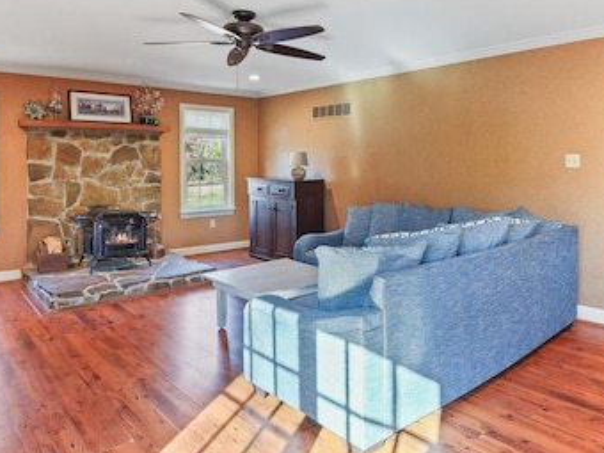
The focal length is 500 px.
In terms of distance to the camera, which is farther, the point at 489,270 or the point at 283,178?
the point at 283,178

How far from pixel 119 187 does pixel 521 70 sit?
17.2 ft

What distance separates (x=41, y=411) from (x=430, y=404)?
85.4 inches

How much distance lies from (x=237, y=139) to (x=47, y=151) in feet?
9.04

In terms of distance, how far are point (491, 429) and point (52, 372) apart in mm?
2816

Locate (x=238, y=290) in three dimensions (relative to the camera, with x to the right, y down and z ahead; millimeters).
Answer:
(-433, 437, 3712)

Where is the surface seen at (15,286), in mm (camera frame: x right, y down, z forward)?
(-3206, 632, 6062)

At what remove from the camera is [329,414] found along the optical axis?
257cm

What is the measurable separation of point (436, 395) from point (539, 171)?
2.61m

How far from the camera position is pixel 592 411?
276 centimetres

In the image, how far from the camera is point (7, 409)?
312 centimetres

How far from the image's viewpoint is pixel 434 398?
2.75 m

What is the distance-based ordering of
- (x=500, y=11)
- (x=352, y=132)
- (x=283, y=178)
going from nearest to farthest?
(x=500, y=11) < (x=352, y=132) < (x=283, y=178)

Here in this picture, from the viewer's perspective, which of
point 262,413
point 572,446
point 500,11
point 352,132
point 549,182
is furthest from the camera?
point 352,132

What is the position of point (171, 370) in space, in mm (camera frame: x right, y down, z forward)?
(-855, 941, 3577)

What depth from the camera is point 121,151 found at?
6869mm

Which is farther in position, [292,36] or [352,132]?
[352,132]

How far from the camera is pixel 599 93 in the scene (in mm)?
3882

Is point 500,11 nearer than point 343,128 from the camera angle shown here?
Yes

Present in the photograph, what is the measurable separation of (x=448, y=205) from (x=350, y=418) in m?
3.36

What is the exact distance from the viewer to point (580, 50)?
3.96 metres

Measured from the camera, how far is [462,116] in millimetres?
4987

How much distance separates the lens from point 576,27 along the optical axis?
12.5ft
